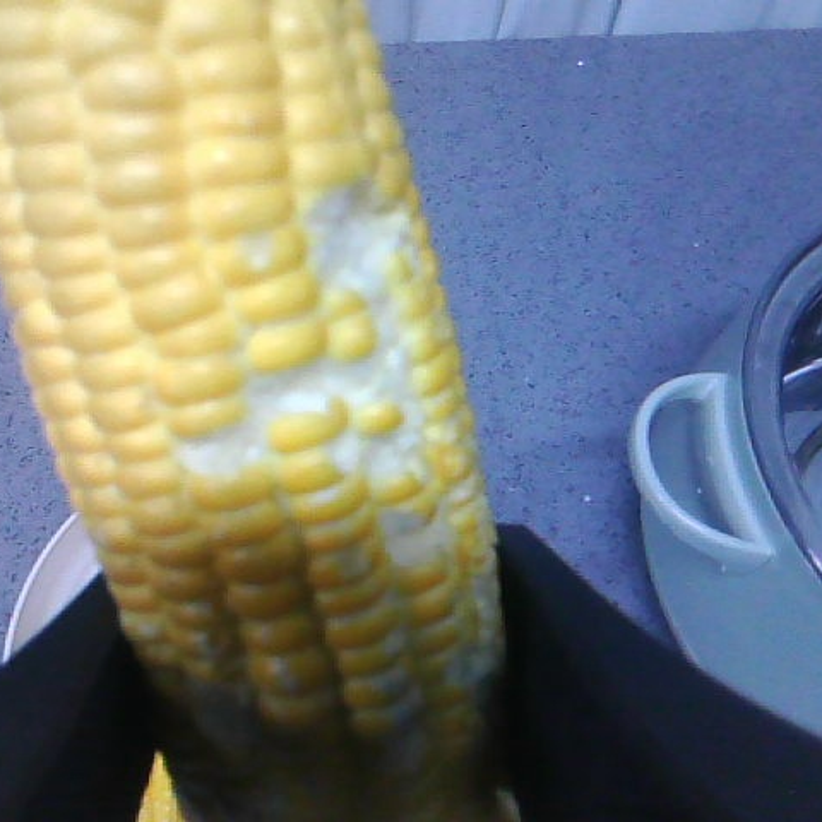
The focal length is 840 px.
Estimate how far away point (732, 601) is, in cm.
32.0
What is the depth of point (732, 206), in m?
0.51
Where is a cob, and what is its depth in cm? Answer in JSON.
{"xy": [216, 266], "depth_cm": 7.5}
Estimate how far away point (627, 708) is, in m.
0.07
